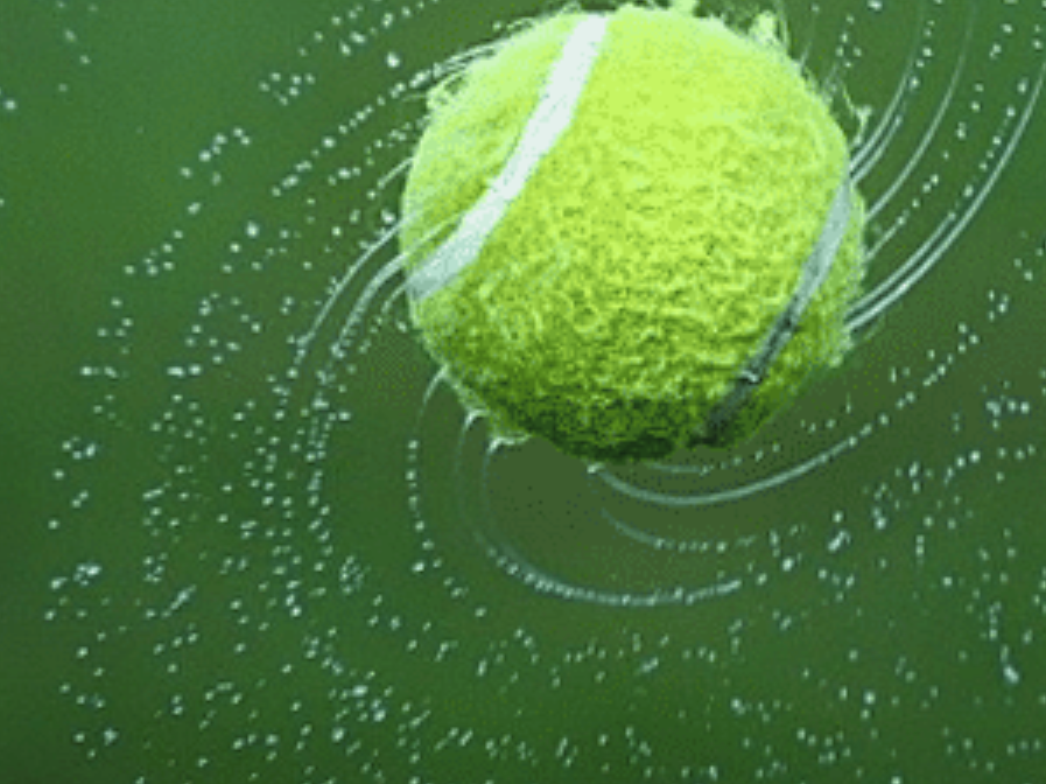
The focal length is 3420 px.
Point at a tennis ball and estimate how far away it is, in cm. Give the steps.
Location: (631, 232)
Edges: (407, 267), (858, 197)
Span in pixels = √((858 − 407)² + (267 − 197)²) = 456 px
True span ≈ 6.7 cm
Depth = focal length × true span ÷ span in pixels = 3420 × 6.7 ÷ 456 = 50.2 cm
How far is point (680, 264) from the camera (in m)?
0.49
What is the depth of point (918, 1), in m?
0.59
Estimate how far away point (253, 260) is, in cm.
57.7
